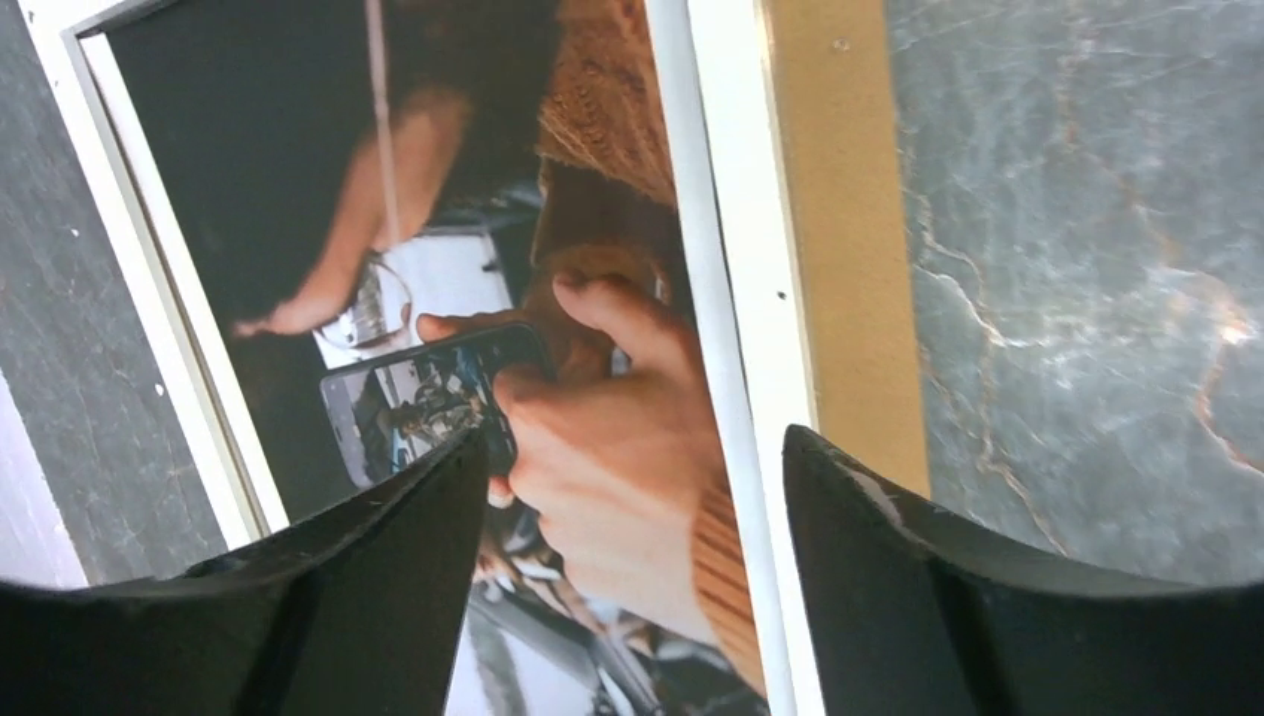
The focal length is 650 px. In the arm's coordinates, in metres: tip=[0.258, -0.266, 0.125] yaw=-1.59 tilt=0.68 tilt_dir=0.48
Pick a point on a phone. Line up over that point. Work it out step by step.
Phone: at (410, 396)
Where the gripper would land: (740, 330)
Error right in the image ≈ -0.158 m
Error up in the image ≈ -0.044 m
Image right, in the arm's axes = (cos(yaw), sin(yaw)) = (cos(-1.59), sin(-1.59)) = (-0.019, -1.000)
Image up, in the arm's axes = (-sin(yaw), cos(yaw)) = (1.000, -0.019)
Move = error right · image right + error up · image up = -0.158 · (-0.019, -1.000) + (-0.044) · (1.000, -0.019) = (-0.041, 0.159) m
Goal = tip + move = (0.258, -0.266) + (-0.041, 0.159) = (0.217, -0.107) m
Distance to move = √((-0.041)² + 0.159²) = 0.164 m
Already lined up (within 0.02 m)? 0.164 ≥ 0.02, so no
